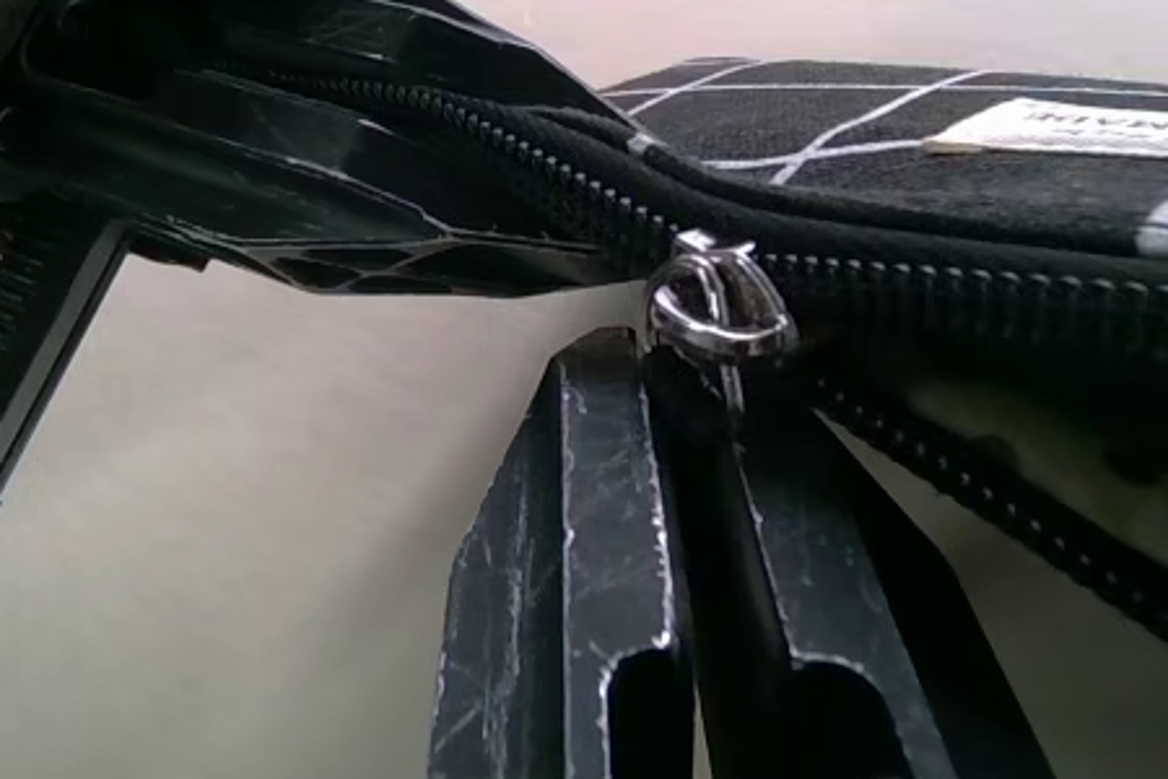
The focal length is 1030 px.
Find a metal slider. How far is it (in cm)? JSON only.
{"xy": [717, 307], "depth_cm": 7.8}
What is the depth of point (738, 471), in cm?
6.9
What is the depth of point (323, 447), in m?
0.19
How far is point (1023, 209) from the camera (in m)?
0.07
